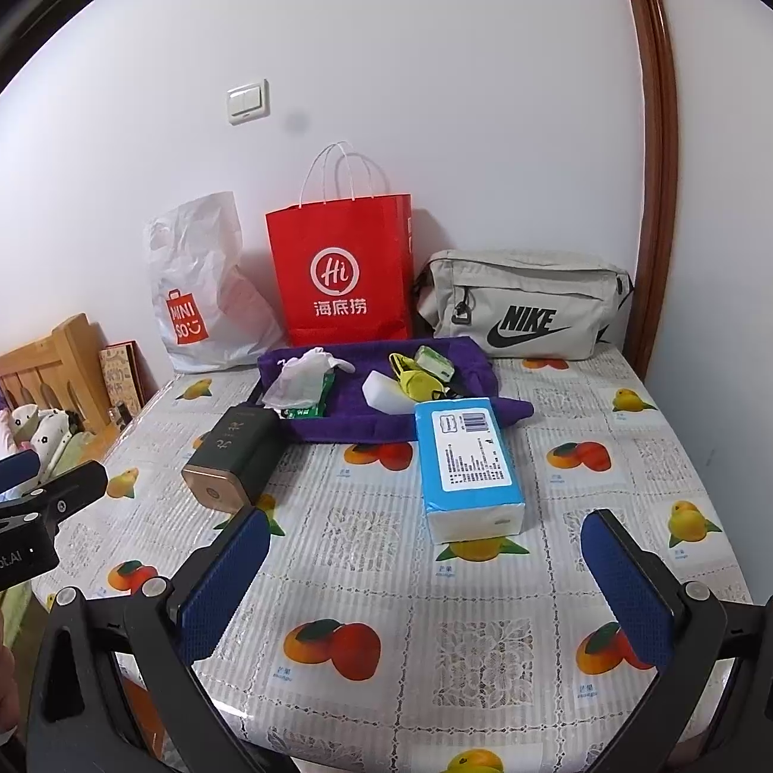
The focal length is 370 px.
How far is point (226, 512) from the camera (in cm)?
36.3
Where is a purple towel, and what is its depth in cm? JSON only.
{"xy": [360, 426], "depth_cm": 43.9}
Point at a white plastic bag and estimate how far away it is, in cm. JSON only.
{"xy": [303, 378], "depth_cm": 52.4}
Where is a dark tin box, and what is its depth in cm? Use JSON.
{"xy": [232, 461], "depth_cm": 34.5}
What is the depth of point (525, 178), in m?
0.573
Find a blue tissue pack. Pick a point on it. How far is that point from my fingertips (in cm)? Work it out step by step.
Where the fingertips would meet: pixel (429, 505), depth: about 12.9 cm
Blue tissue pack: pixel (470, 467), depth: about 33.9 cm
Forward = object depth - fingertip depth = 33.9 - 12.9 = 21.0 cm
Right of the fingertips: about 4.0 cm
Down from the fingertips: about 2.2 cm
Straight-line distance = sqrt(forward^2 + right^2 + down^2) = sqrt(21.0^2 + 4.0^2 + 2.2^2) = 21.5 cm
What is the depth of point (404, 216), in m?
0.553
